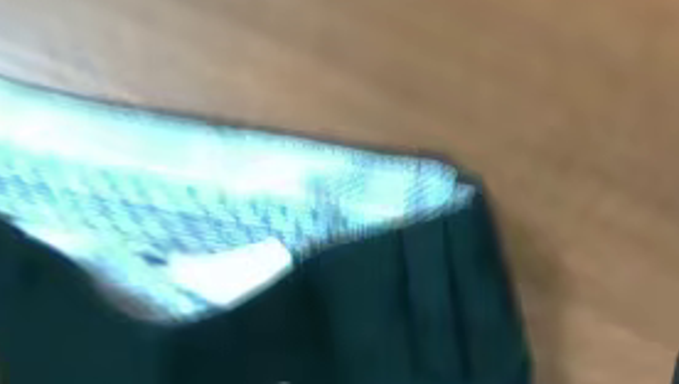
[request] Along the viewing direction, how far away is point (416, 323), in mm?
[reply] 245 mm
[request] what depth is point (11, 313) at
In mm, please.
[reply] 251 mm
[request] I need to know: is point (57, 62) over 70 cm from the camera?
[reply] no
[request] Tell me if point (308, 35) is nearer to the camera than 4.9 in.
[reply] no
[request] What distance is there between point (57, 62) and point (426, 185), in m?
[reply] 0.136 m
